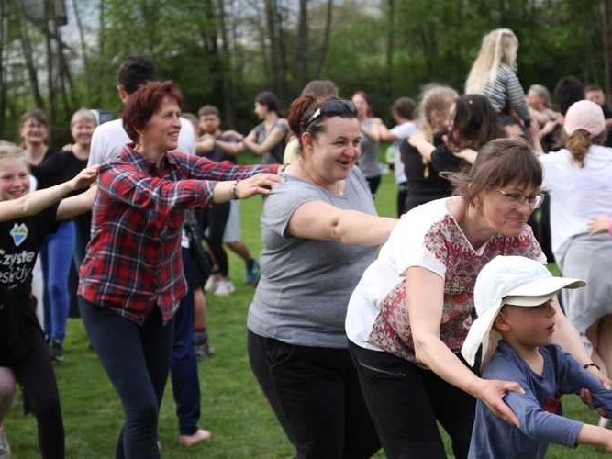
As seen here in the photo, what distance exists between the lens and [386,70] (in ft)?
136

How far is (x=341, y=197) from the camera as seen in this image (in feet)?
13.0

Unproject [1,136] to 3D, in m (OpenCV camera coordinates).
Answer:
(-9.50, -2.90, 28.11)

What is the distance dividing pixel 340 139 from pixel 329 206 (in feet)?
1.08

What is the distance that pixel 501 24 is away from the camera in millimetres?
40680

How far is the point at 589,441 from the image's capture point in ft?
7.86

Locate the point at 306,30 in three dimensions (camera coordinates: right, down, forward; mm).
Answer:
(40, -8638, 39346)

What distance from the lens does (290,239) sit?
12.4ft

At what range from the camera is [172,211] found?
4295 millimetres

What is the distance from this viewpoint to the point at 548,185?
5.69 meters

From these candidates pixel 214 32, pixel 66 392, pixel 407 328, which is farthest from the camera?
pixel 214 32

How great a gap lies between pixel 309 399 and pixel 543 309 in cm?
140

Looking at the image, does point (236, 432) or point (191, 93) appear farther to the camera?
point (191, 93)

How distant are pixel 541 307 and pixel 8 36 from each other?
93.9ft

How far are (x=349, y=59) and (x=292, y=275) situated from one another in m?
39.8

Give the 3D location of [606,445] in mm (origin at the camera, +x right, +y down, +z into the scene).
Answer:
(784, 564, 2371)

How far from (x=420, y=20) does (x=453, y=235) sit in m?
39.6

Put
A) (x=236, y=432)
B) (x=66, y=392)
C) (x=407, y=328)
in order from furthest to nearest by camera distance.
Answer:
(x=66, y=392)
(x=236, y=432)
(x=407, y=328)

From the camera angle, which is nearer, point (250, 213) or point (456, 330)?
point (456, 330)

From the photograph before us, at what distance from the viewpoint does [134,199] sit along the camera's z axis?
4075 mm

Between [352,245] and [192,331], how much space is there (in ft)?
8.74

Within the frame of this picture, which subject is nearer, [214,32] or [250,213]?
[250,213]

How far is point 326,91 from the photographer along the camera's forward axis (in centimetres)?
650
